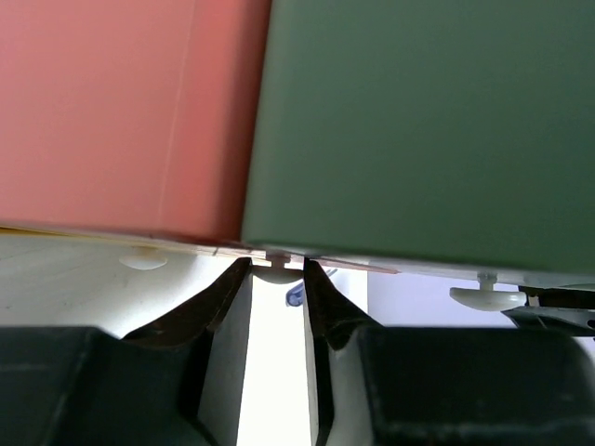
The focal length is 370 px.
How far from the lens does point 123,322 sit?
215mm

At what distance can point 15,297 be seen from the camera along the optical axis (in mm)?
161

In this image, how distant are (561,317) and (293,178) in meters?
0.407

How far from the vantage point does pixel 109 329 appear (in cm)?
20.6

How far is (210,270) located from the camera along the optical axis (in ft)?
0.955

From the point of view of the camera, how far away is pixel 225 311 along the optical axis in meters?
0.091

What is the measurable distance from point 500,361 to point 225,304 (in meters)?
0.074

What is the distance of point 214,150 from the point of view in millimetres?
58

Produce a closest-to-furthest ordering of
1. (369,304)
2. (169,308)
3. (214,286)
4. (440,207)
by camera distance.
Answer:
1. (440,207)
2. (214,286)
3. (169,308)
4. (369,304)

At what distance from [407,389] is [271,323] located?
1.220 ft

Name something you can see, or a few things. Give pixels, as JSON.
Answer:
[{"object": "white knob", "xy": [273, 271]}, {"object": "green drawer", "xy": [418, 121]}, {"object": "orange drawer", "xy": [121, 111]}]

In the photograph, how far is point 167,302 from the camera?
0.248 meters

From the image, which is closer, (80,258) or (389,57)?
(389,57)

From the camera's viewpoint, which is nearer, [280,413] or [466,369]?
[466,369]

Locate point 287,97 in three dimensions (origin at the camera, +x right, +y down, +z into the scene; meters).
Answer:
(0.000, -0.019, 0.054)

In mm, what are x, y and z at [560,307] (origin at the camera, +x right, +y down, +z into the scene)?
(290, 87, 388)

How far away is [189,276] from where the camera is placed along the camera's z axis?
0.267m
